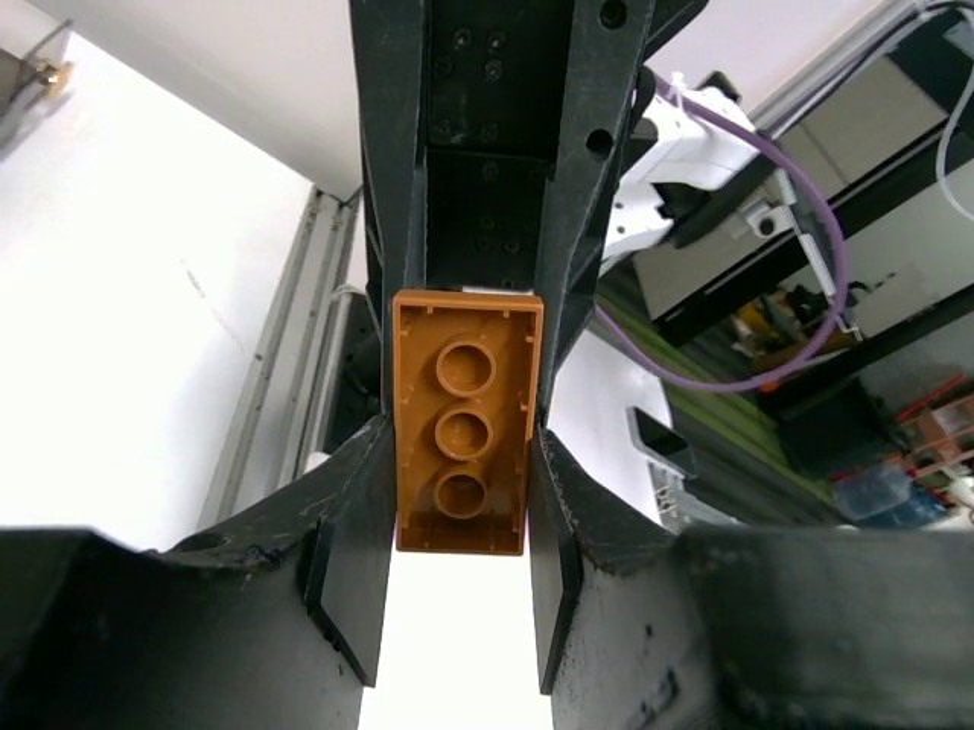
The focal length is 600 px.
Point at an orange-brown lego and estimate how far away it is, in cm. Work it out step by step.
Location: (464, 349)
Edges: (394, 419), (532, 425)
Apparent span = sqrt((532 - 394)^2 + (425 - 419)^2) = 138 px
Real span ≈ 3.1 cm
Distance from the camera = focal length * real span / apparent span = 600 * 3.1 / 138 = 13.5 cm
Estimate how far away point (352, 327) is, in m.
0.600
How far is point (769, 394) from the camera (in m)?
4.228
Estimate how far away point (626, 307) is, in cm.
342.9
